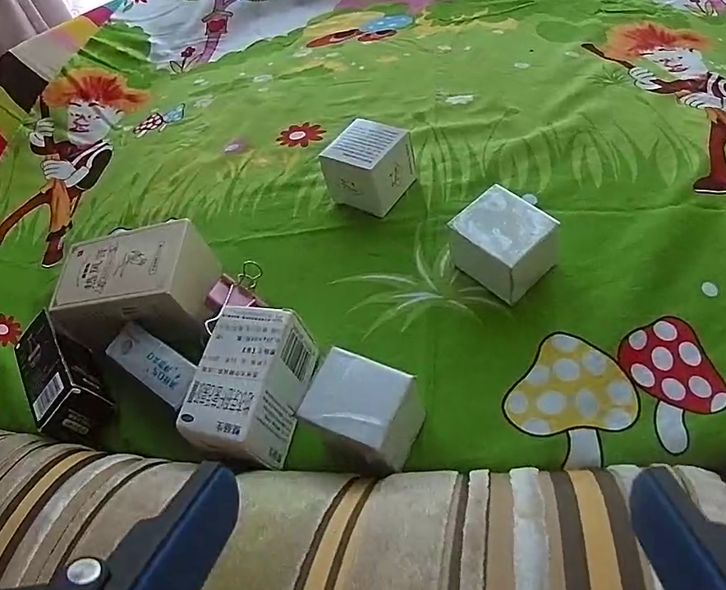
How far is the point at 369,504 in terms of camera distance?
172mm

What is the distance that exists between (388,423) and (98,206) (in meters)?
0.355

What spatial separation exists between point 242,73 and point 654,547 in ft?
1.726

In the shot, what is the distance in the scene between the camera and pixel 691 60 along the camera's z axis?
359mm

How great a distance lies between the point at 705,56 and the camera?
0.361 metres

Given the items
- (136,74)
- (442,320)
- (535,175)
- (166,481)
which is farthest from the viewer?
(136,74)

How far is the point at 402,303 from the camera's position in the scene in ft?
0.894

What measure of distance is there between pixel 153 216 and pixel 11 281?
149 millimetres

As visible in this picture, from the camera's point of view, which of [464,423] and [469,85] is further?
[469,85]

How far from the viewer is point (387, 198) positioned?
1.000 feet

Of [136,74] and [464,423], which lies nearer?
[464,423]

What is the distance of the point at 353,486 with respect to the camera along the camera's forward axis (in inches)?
7.50

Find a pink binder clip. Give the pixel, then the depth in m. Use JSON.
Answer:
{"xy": [236, 292], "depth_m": 0.279}

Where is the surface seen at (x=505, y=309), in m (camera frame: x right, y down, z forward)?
(0.074, 0.007, 0.255)

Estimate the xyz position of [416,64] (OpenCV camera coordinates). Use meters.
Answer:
(0.042, -0.206, 0.417)

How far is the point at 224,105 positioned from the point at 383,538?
16.55 inches

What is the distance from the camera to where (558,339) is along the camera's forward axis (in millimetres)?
238

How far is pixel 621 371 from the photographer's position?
8.68 inches
